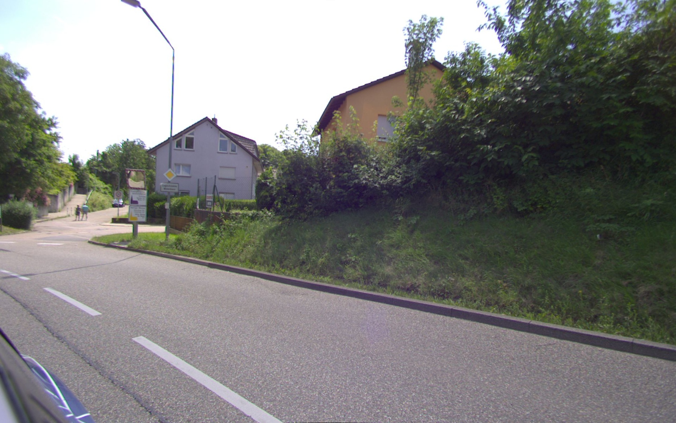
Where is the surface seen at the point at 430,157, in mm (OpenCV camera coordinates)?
(2281, -1195, 8189)

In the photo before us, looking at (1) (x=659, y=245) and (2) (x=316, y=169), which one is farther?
(2) (x=316, y=169)

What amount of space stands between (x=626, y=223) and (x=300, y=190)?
797 centimetres

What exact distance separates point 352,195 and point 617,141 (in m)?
5.95

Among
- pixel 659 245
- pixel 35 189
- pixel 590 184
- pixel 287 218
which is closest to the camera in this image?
pixel 659 245

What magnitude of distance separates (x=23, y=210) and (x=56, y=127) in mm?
20209

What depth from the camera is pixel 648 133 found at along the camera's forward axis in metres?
6.54

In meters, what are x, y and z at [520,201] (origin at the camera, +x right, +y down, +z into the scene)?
(3.74, -0.18, 7.00)

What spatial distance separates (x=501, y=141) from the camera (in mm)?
7205

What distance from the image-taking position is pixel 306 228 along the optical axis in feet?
32.9

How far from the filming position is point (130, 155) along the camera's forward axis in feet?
261

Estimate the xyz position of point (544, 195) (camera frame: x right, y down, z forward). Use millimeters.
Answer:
(4092, -276, 6796)

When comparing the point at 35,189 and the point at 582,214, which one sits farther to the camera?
the point at 35,189

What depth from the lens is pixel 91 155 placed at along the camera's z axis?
77383 mm

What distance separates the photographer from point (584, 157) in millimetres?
6822

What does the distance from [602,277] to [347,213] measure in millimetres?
5886

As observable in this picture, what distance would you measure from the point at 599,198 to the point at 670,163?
153cm

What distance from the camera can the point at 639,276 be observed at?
16.2 feet

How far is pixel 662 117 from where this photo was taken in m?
7.14

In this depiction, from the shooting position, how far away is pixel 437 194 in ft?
27.6

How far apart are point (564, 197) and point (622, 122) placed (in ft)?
5.34

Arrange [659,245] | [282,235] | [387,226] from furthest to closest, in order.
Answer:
[282,235]
[387,226]
[659,245]

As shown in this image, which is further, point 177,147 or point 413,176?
point 177,147
